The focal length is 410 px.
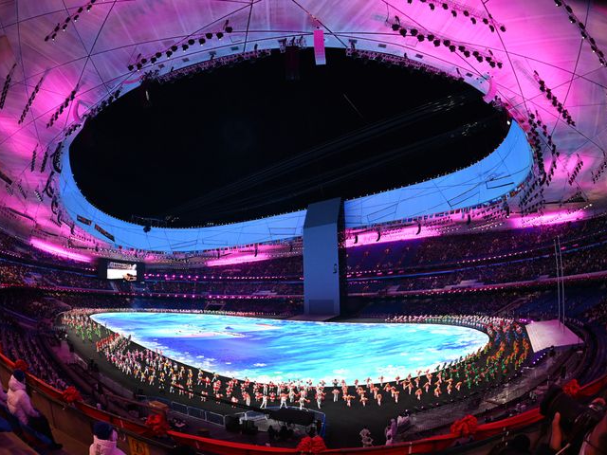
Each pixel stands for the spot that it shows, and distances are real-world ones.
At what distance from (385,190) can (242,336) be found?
2013 cm

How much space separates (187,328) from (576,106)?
29.4m

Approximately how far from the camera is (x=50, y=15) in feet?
36.9

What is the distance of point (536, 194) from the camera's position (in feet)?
85.2

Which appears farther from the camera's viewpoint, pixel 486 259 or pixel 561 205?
pixel 486 259

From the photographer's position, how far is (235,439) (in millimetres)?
9934

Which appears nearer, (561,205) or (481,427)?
(481,427)

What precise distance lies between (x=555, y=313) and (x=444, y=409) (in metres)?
19.8

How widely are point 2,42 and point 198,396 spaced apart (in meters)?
12.5

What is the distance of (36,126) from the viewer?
17.4 m

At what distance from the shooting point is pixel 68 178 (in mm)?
27948

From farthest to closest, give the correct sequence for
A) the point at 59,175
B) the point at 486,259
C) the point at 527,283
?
1. the point at 486,259
2. the point at 527,283
3. the point at 59,175

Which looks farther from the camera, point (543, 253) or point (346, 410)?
point (543, 253)

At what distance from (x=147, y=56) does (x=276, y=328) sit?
23322 millimetres

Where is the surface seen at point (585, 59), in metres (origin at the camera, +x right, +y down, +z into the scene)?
(7.95, -4.75, 11.69)

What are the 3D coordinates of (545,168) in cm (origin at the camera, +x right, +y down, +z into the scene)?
(1212, -296, 2073)

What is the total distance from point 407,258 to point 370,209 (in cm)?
748

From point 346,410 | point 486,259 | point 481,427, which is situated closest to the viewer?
point 481,427

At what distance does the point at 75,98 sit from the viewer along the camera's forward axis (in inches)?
625

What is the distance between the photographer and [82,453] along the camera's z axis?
5.18 metres

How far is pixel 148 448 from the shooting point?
418 centimetres

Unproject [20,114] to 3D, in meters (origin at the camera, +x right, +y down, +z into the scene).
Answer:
(-11.08, -4.44, 16.18)

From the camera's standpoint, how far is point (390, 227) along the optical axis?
43021 millimetres
